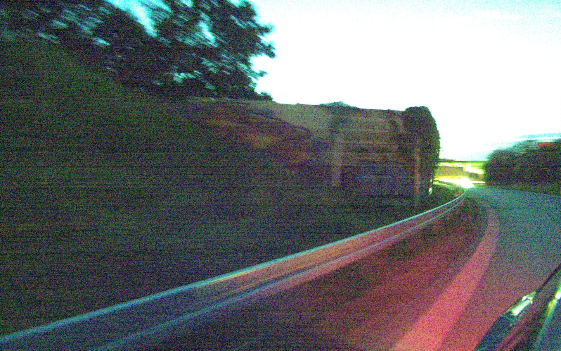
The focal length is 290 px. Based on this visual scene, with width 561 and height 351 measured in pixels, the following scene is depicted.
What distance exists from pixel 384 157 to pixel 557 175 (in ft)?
110

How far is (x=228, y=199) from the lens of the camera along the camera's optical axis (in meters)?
6.25

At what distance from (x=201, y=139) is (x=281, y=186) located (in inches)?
123

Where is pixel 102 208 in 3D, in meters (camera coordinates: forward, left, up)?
(4.73, 2.83, -0.57)

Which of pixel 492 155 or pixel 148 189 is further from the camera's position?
pixel 492 155

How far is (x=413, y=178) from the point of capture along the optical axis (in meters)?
13.4

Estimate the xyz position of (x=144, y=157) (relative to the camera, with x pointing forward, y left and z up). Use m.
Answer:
(6.59, 3.00, 0.32)

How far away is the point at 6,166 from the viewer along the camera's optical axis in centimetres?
474

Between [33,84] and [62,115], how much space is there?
4.10 feet

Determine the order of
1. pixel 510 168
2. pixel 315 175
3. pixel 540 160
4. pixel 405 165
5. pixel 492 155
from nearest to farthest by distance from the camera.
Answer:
pixel 315 175 → pixel 405 165 → pixel 540 160 → pixel 510 168 → pixel 492 155

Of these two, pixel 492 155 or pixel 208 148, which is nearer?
pixel 208 148

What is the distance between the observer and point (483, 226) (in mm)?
8466

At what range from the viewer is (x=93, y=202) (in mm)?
4748

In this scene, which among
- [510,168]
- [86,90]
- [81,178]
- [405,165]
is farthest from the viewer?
[510,168]

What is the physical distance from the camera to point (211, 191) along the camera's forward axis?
6.38 metres

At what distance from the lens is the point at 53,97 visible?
709cm

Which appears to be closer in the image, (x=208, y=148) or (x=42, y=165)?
(x=42, y=165)

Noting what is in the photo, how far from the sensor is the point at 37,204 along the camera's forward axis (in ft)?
14.4

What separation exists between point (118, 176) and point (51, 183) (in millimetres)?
1038

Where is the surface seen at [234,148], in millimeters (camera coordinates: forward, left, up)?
(9671, 1398, 761)

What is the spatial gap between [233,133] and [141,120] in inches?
190

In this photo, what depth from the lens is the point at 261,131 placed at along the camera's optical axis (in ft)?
39.1

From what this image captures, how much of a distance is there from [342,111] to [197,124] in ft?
20.1
